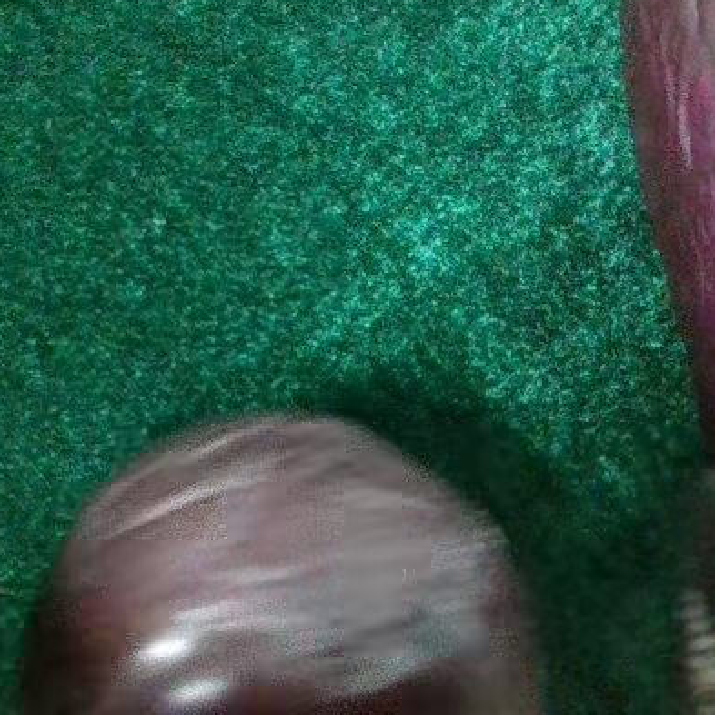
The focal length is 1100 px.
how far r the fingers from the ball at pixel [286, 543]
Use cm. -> Approximately 0.8 centimeters.
